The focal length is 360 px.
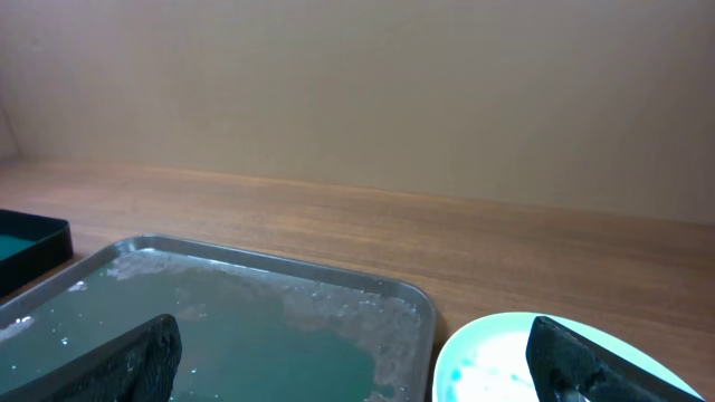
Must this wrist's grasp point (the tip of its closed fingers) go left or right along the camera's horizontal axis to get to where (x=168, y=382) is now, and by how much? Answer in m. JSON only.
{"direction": "left", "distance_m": 0.046}

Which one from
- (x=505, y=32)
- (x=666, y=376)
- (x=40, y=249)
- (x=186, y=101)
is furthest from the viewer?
(x=186, y=101)

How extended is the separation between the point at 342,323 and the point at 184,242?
240mm

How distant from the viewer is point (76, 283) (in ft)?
1.314

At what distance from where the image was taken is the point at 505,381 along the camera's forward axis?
0.924 feet

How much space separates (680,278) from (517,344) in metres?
0.255

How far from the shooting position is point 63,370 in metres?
0.064

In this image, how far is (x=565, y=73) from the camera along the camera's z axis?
1.579 feet

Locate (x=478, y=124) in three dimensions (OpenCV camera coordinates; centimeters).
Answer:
(18.6, -11.2, 54.1)

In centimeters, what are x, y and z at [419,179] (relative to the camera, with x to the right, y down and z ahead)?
(10.9, -3.4, 60.5)

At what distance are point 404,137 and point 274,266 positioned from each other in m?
0.296

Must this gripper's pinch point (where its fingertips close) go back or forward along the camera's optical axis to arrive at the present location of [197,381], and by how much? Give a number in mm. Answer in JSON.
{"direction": "forward", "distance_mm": 194}

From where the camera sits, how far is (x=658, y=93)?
0.463 metres

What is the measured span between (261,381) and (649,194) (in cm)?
57.2

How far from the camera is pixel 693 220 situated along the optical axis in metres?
0.518

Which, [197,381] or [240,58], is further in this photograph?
[240,58]

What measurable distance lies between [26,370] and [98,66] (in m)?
0.593

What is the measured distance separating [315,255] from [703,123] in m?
0.527

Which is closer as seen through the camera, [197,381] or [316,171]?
[197,381]

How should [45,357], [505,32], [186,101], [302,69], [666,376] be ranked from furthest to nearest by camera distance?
[186,101] → [302,69] → [505,32] → [45,357] → [666,376]

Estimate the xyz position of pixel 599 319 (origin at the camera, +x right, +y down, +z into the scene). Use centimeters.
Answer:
(24.1, 11.8, 35.3)

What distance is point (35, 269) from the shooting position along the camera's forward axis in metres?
0.408

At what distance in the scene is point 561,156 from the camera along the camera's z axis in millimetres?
529

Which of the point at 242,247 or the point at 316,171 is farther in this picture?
the point at 316,171

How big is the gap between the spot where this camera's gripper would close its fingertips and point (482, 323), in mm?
253

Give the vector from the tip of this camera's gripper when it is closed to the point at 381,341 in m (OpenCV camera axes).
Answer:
(0.025, 0.093, 0.232)

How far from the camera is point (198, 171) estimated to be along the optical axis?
0.722 m
